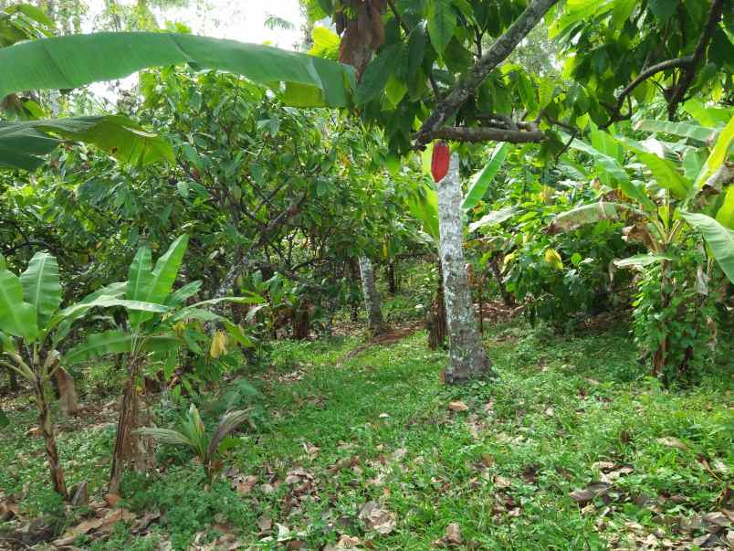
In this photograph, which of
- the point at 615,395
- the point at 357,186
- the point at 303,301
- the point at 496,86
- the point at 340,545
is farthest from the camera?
the point at 303,301

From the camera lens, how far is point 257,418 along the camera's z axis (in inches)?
180

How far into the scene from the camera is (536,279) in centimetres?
582

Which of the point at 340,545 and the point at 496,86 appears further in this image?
the point at 340,545

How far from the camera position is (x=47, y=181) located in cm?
579

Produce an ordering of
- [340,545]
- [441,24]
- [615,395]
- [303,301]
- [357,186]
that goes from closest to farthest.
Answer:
[441,24], [340,545], [615,395], [357,186], [303,301]

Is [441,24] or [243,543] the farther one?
[243,543]

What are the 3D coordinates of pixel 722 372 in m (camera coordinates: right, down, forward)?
(2.82, 0.77, 4.01)

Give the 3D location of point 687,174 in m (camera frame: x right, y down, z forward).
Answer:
(2.39, -0.75, 3.77)

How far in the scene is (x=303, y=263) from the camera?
7.05 meters

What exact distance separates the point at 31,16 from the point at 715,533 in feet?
15.9

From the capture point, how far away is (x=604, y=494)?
2.71m

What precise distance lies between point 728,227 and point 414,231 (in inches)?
153

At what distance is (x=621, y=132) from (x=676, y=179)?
2432 millimetres

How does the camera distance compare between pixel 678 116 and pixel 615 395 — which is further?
pixel 678 116

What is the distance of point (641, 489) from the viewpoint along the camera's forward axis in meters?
2.66

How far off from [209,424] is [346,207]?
105 inches

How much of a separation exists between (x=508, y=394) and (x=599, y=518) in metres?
1.89

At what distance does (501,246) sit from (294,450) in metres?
3.77

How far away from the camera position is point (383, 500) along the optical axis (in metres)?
3.01

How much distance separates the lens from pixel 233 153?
4547 millimetres

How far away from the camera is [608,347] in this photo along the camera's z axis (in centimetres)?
534

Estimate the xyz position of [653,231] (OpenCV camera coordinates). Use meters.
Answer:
(2.30, -0.35, 4.06)
